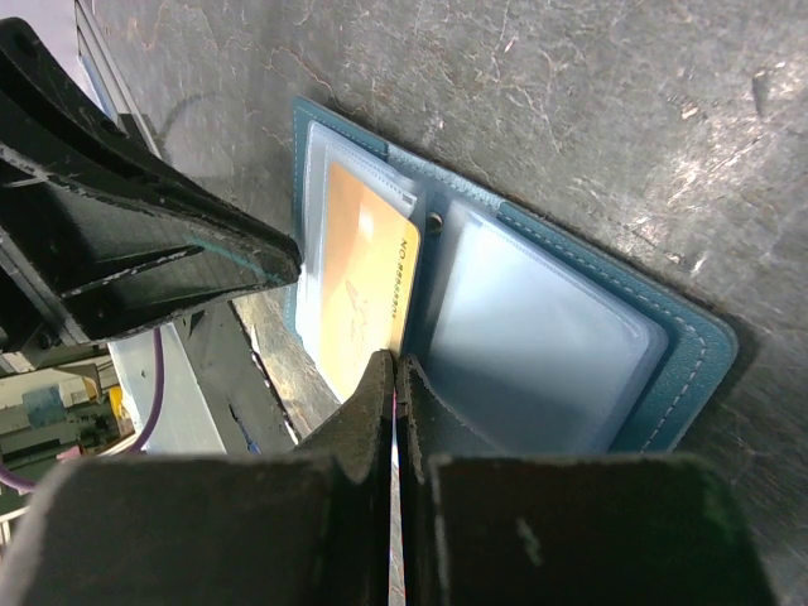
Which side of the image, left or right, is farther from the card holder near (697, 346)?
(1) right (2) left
(2)
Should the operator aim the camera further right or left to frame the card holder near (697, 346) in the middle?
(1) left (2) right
(2)
